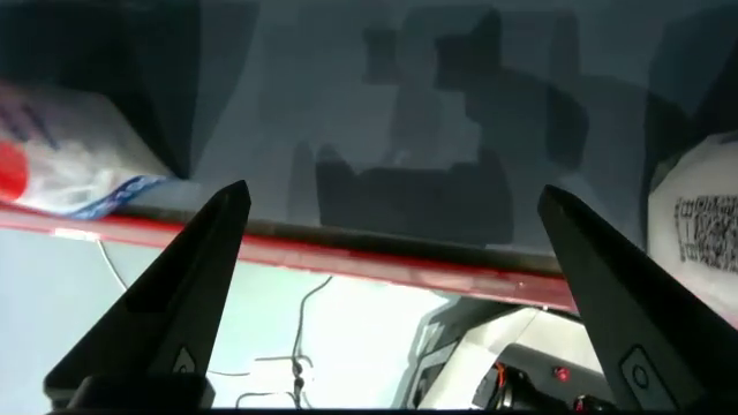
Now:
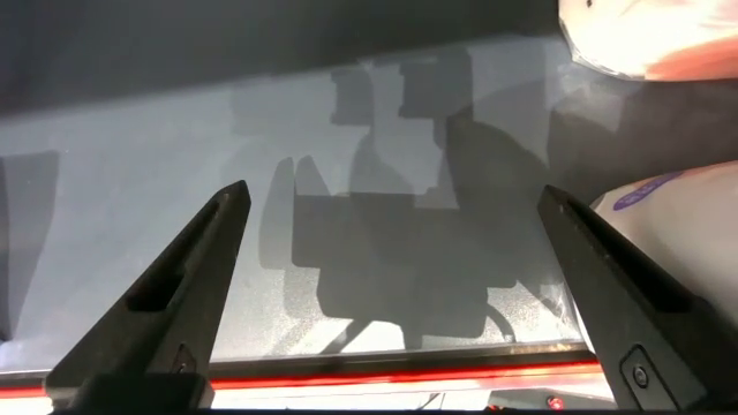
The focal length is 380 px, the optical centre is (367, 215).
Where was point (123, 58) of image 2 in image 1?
out of view
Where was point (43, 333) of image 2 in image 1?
[213, 175]
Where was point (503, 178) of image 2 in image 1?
[685, 113]
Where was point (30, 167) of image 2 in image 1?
[218, 19]
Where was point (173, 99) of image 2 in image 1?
out of view
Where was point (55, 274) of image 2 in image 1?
[231, 124]
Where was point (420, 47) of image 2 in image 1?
out of view
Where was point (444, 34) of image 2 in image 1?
out of view
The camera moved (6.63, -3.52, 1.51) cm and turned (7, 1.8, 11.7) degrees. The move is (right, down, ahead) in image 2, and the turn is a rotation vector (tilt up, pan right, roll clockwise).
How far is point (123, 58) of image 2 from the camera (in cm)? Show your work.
Same point in image 1: out of view, so can't triangulate
Estimated depth ≈ 18.2 cm
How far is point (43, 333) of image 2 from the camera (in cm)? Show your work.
Same point in image 1: (213, 175)
Lens distortion: small
With the camera's turn undone = (213, 175) rotated by (-7, -1.8, -11.7) degrees = (199, 255)
Shift in x = 199 - 43 = 156 px
Pixels from centre = 199 - 367 = -168 px
Depth = (focal length · move right - pixels from centre · move ahead) / shift = (380 · 6.63 - (-168) · 1.51) / 156 = (2519.4 - (-253.68)) / 156 = 2773.08 / 156 = 17.8 cm
